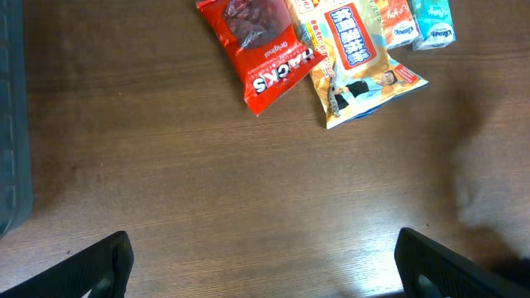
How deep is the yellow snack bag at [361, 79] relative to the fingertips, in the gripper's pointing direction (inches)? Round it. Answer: Estimated 11 inches.
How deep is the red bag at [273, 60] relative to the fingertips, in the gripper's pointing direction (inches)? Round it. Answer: Estimated 11 inches.
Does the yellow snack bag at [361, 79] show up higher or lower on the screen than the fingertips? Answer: The yellow snack bag at [361, 79] is higher in the 2D image.
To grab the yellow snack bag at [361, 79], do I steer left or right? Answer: Confirmed: right.
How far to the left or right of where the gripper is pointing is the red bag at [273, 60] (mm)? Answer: Something like 10 millimetres to the right.
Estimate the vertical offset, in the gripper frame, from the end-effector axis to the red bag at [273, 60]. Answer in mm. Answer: Shift 25 millimetres up.
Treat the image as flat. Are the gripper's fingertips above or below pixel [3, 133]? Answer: In the image, the gripper's fingertips are below pixel [3, 133].
